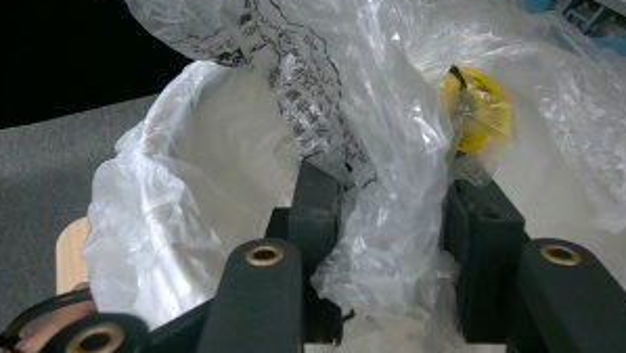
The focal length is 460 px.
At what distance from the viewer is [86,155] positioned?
1.331m

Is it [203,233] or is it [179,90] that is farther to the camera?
[179,90]

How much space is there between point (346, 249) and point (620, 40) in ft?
0.575

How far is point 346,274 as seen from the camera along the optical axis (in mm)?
81

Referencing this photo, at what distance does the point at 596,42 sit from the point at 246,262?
0.190 m

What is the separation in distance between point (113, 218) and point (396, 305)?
142 mm

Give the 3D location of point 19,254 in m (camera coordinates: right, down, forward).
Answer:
(-0.710, 0.187, 1.165)

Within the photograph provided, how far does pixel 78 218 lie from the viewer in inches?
47.67

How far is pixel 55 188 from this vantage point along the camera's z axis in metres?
1.271

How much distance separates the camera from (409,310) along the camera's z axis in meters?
0.080

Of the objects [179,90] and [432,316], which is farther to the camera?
[179,90]

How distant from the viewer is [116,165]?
0.593 ft

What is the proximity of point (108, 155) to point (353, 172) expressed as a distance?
4.477 ft

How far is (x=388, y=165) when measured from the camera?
88 millimetres

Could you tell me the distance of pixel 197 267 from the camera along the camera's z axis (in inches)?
5.90

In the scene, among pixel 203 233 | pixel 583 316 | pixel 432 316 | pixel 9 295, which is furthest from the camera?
pixel 9 295

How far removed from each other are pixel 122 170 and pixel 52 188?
1260mm

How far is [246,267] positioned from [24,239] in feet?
4.357

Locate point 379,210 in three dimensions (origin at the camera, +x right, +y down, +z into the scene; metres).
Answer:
(0.013, 0.006, 0.086)

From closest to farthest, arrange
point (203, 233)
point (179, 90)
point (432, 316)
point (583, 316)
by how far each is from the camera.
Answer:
point (583, 316)
point (432, 316)
point (203, 233)
point (179, 90)

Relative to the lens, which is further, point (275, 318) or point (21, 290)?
point (21, 290)

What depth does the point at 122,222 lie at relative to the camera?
0.179m

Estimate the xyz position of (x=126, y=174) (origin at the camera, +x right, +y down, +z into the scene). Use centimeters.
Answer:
(-6.9, -0.1, 17.5)
